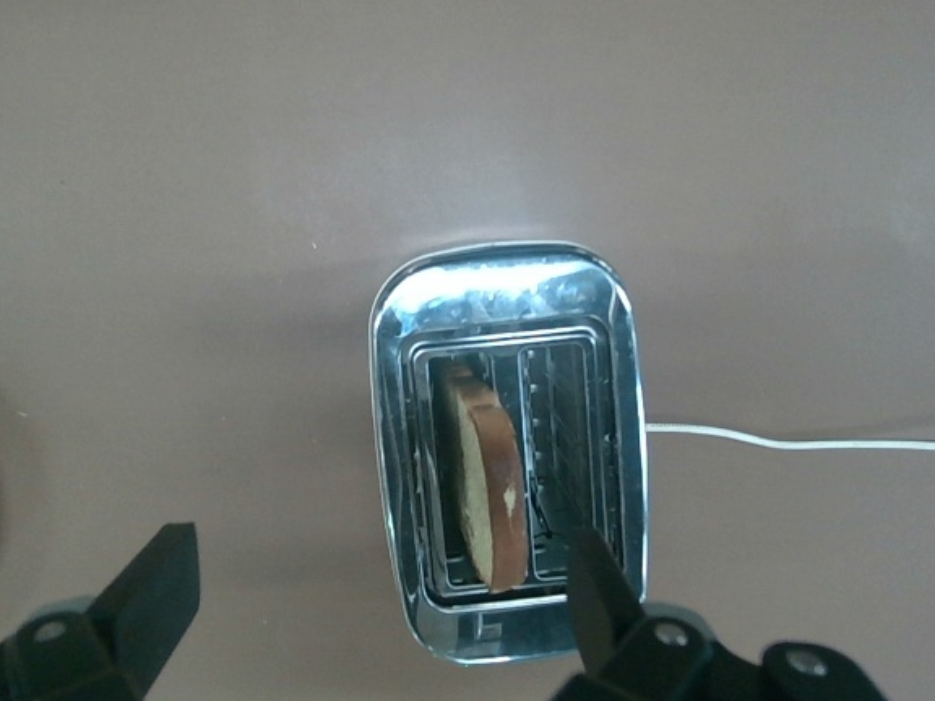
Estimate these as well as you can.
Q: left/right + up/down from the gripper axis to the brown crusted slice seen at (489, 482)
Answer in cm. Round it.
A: It's 4 cm to the right and 4 cm down in the gripper's frame.
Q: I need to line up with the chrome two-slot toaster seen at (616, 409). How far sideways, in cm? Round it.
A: Around 12 cm to the right.
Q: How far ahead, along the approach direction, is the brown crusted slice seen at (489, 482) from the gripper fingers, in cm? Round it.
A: I'd say 14 cm.
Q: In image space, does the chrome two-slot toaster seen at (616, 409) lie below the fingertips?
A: No.
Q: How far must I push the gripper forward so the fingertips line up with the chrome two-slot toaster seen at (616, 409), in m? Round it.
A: Still 0.19 m.
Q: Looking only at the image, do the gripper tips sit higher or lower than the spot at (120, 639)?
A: In the image, the gripper tips appear higher than the spot at (120, 639).
